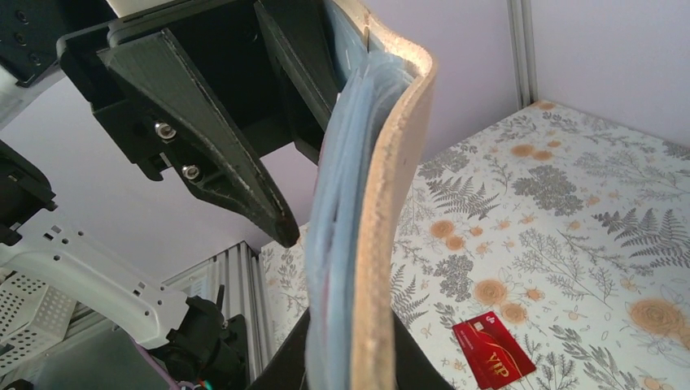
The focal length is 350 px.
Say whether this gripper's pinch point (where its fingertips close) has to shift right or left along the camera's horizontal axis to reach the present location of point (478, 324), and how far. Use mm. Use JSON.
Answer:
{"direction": "right", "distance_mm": 167}

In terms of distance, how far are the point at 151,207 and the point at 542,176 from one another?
28.86 inches

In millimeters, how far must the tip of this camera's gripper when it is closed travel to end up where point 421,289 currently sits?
451

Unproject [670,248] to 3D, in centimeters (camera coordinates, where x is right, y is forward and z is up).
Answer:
(40.1, 42.9, -6.2)

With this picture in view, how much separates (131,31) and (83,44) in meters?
0.022

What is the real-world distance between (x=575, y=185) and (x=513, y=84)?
32.7 cm

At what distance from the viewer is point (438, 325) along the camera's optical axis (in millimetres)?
467

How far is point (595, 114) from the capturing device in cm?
66.4

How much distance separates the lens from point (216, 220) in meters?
0.745

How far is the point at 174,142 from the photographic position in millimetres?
131

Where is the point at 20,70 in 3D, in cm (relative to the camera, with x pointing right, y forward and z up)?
(-19.0, 20.2, 7.5)

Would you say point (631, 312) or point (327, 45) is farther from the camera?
point (631, 312)

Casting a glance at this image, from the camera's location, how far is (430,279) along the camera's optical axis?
52.7 centimetres

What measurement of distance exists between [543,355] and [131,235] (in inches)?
29.17

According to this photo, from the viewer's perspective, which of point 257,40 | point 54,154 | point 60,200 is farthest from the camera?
point 60,200

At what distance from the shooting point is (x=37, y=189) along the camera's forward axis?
0.352 m

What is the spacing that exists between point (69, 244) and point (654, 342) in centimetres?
62.6

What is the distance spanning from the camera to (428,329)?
1.538 ft

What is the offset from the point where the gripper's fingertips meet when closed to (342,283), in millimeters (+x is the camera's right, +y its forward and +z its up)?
(-3, -32, 19)

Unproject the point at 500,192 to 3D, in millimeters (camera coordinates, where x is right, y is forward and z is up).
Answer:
(268, 608, 9)

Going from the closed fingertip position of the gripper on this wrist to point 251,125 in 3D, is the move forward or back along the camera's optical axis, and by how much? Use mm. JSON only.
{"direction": "forward", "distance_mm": 58}

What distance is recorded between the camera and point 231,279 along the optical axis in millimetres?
704

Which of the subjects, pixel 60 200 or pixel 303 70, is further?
pixel 60 200

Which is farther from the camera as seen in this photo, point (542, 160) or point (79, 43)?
point (542, 160)

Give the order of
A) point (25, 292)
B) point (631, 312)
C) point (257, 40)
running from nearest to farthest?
point (257, 40), point (631, 312), point (25, 292)

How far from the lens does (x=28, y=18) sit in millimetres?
175

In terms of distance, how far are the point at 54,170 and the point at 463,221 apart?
71.7 cm
